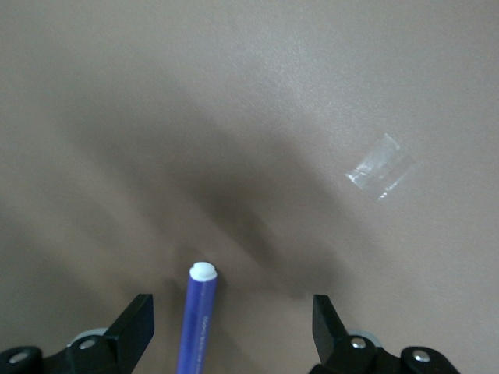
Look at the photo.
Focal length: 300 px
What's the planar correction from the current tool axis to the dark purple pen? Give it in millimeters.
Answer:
Move the gripper 20mm to the left and 12mm down.
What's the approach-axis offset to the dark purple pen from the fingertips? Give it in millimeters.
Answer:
Estimated 5mm.
